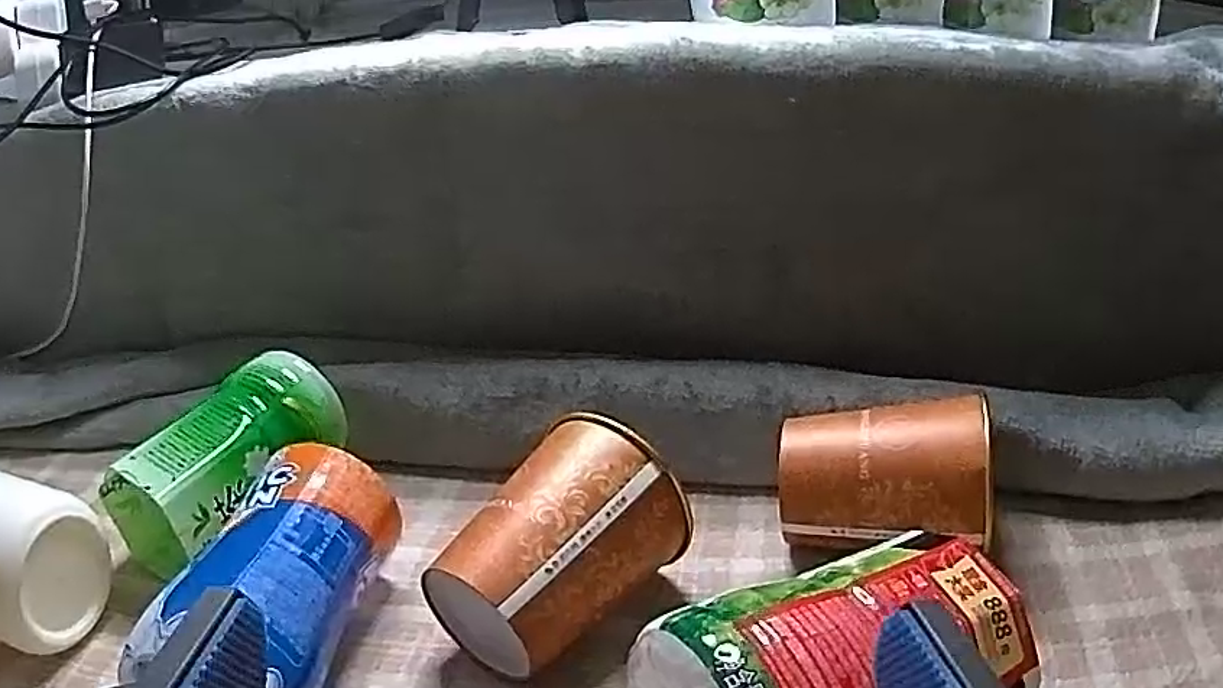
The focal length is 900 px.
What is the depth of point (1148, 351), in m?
0.38
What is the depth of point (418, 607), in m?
0.35
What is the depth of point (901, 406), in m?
0.34
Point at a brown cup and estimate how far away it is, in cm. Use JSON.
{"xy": [587, 521], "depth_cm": 30.2}
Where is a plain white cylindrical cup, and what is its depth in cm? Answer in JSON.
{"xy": [0, 552], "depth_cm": 29.2}
